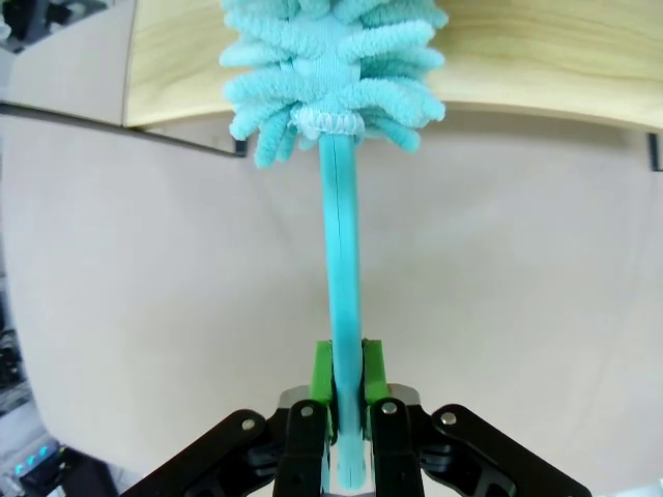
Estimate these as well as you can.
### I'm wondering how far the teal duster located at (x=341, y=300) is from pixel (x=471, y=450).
Approximately 6.2 cm.

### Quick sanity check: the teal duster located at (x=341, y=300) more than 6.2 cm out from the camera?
Yes.

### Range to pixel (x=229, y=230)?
The depth is 33.1 cm.

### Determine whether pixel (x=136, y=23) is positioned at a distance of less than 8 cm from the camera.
No.

